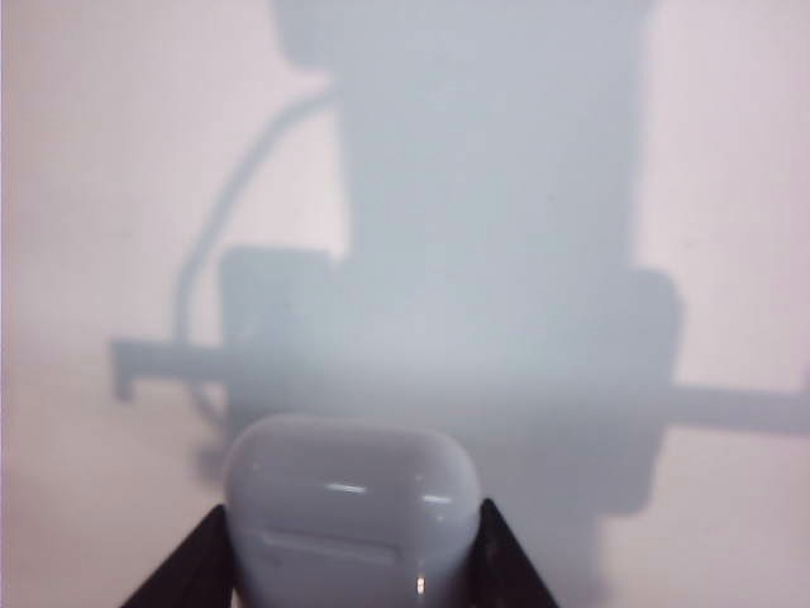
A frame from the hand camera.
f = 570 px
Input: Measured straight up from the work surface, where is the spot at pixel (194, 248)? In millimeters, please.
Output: 0 millimeters
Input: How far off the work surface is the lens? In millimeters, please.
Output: 137 millimeters
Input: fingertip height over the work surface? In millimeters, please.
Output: 55 millimeters
